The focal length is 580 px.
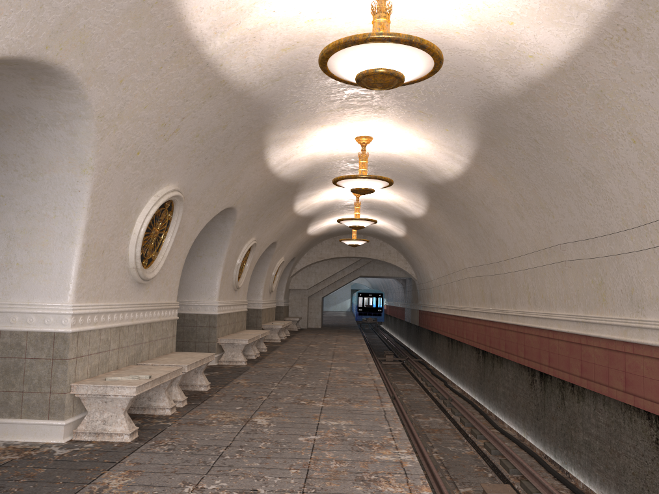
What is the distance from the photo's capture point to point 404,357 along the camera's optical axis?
76.3 feet

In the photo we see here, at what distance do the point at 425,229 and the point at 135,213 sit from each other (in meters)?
10.7

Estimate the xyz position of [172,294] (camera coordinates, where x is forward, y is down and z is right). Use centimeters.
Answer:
(823, 67, -225)

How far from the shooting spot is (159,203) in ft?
21.5

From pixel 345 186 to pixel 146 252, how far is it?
3.48 metres

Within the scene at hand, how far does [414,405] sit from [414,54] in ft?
35.7

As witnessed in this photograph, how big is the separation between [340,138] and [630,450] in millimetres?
5992

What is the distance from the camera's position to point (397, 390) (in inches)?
626

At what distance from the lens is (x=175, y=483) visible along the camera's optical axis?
410cm

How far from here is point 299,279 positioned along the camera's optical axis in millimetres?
24661

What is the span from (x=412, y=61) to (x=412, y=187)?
8.12m

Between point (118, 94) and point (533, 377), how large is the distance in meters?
8.01

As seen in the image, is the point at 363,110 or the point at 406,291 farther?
the point at 406,291

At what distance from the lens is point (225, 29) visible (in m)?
4.97

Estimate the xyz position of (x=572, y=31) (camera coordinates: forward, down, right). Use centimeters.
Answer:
(473, -177, 199)

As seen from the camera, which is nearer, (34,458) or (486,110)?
(34,458)

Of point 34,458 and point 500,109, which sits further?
point 500,109

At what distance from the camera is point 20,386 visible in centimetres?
518

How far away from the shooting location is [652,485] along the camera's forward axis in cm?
595

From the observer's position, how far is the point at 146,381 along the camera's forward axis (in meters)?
5.52

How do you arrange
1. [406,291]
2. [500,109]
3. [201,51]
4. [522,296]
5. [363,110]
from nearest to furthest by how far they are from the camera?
1. [201,51]
2. [500,109]
3. [363,110]
4. [522,296]
5. [406,291]

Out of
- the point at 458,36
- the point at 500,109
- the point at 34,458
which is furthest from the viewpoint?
the point at 500,109

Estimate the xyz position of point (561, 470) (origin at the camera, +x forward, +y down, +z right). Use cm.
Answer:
(824, 320, 331)
